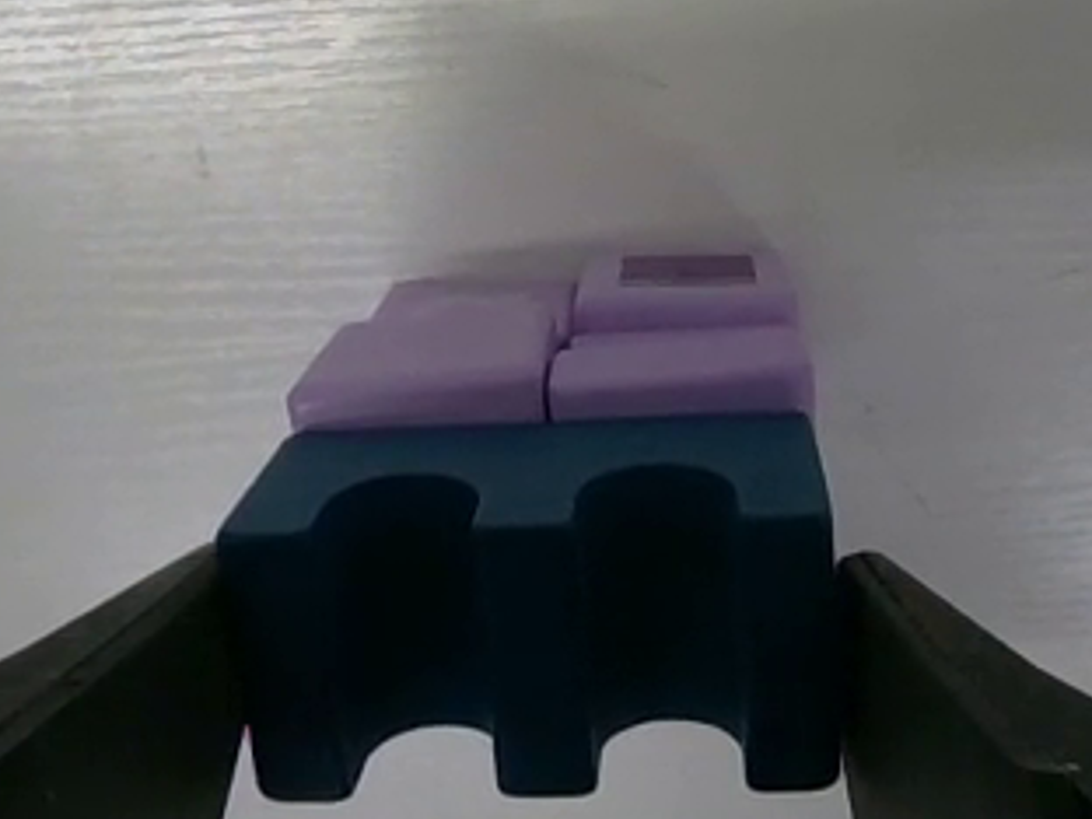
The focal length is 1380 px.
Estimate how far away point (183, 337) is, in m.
0.217
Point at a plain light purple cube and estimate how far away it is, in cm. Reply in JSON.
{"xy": [680, 372], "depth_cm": 15.6}
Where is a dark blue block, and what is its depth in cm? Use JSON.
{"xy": [547, 589], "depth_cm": 13.3}
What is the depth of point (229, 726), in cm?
14.0
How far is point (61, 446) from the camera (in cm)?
22.4
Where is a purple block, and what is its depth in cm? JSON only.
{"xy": [635, 292], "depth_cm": 17.8}
